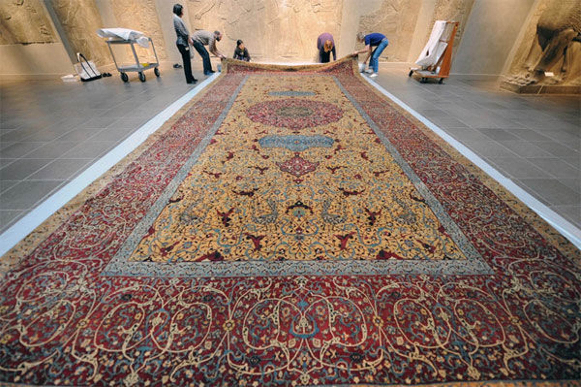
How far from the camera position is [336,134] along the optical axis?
10.7 ft

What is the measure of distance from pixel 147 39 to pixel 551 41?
9.09 m

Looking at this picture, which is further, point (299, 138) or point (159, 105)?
point (159, 105)

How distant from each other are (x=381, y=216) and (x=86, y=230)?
7.00 ft

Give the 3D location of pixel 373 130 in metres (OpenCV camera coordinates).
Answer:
(1.12, -0.85, 3.34)

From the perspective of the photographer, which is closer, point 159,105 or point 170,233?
point 170,233

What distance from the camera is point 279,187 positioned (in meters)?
2.23

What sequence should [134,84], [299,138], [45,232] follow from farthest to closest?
1. [134,84]
2. [299,138]
3. [45,232]

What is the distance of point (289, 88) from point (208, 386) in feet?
17.2

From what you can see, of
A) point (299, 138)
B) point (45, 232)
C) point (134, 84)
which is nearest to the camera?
point (45, 232)

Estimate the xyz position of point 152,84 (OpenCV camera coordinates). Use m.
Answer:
(-3.29, -2.60, 5.86)

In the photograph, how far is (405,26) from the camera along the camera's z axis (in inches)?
312

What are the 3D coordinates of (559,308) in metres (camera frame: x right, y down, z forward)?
(1.41, 0.60, 1.29)

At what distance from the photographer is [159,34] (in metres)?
8.23

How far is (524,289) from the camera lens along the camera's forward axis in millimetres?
1385

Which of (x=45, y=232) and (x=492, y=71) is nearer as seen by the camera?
(x=45, y=232)

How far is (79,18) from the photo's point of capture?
666 centimetres

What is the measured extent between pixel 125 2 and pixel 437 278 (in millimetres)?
10909

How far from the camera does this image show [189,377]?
3.38 ft

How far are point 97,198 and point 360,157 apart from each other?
2.51 metres

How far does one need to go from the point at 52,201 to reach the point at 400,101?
5139mm

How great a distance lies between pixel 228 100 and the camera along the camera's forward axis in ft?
14.5

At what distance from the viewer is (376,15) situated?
7.68 m
